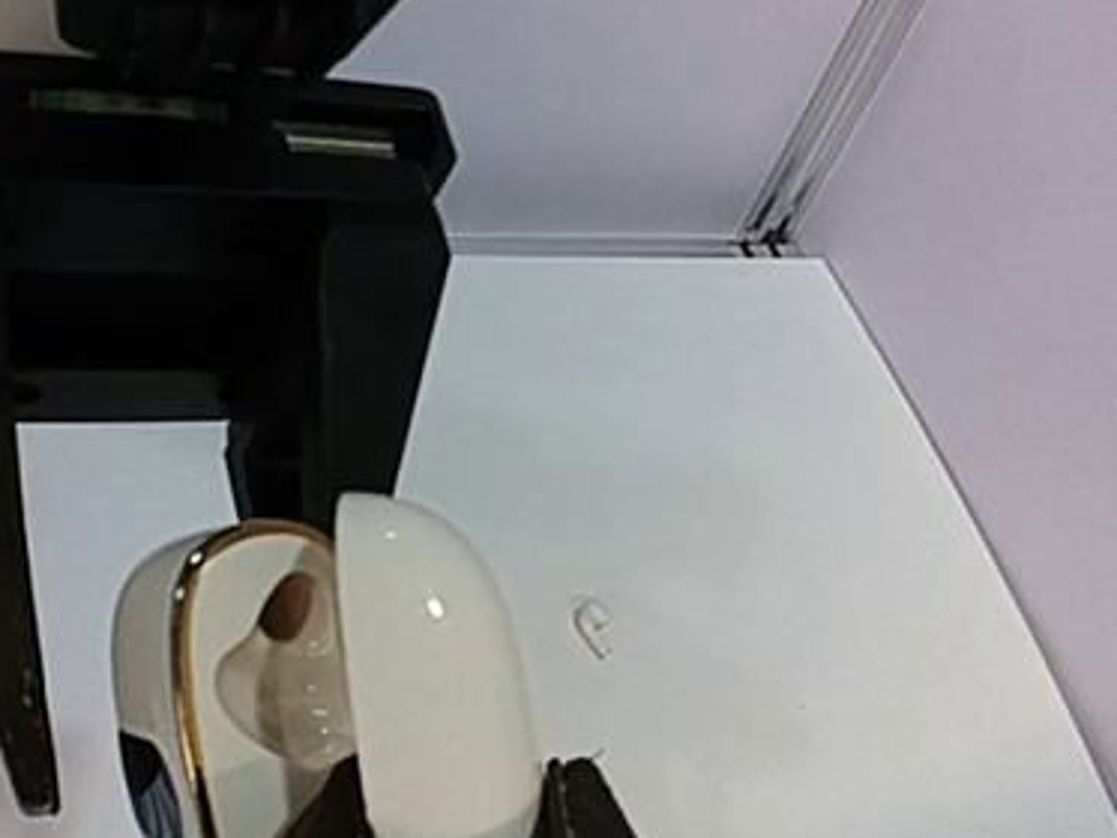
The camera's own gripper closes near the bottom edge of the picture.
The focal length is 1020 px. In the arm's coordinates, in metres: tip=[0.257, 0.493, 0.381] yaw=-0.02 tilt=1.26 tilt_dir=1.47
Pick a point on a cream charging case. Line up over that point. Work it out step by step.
Cream charging case: at (282, 653)
Going straight down, the gripper lands at: (462, 801)
Offset right in the image ~ -0.019 m
Offset up in the image ~ 0.011 m
Image right, in the arm's axes = (cos(yaw), sin(yaw)) = (cos(-0.02), sin(-0.02)) = (1.000, -0.020)
Image up, in the arm's axes = (-sin(yaw), cos(yaw)) = (0.020, 1.000)
Move = offset right * image right + offset up * image up = -0.019 * (1.000, -0.020) + 0.011 * (0.020, 1.000) = (-0.019, 0.011) m
Target = tip + move = (0.257, 0.493) + (-0.019, 0.011) = (0.238, 0.504) m
Distance to move = sqrt((-0.019)**2 + 0.011**2) = 0.022 m
Lined up to begin with (within 0.02 m)? 0.022 >= 0.02, so no
